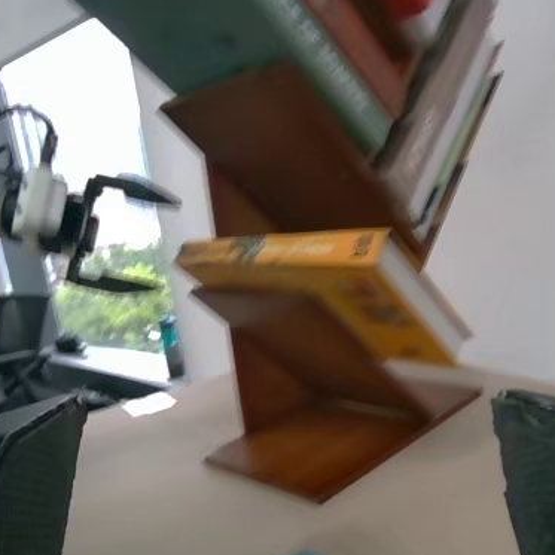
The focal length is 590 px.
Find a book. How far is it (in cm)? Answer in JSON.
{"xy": [353, 270], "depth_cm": 40.5}
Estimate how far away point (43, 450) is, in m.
0.083
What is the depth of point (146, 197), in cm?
53.1
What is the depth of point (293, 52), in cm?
39.5
